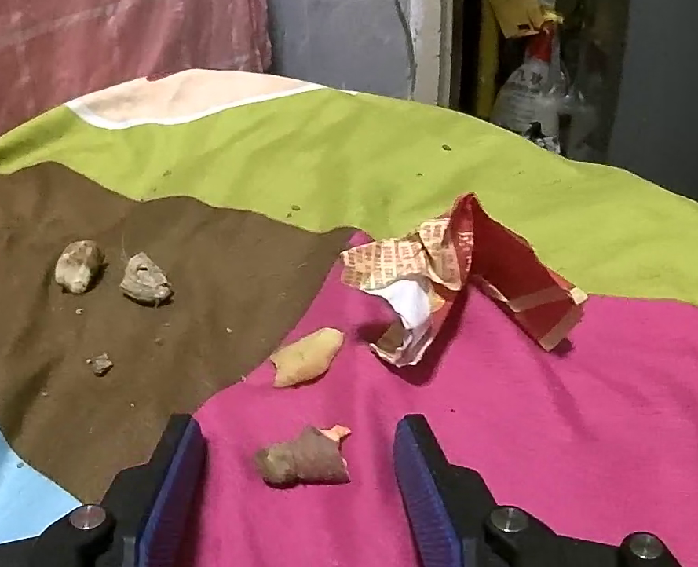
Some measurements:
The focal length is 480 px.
The camera's distance to the torn red packet seen at <462, 272> is greater than its distance to the brown scrap seen at <301, 461> by 3.4 centimeters.
Comparing the yellow scrap seen at <308, 357> and the point at <350, 38>, the smaller distance from the camera belongs to the yellow scrap seen at <308, 357>.
The point at <29, 371> is at a depth of 13.1 centimeters.
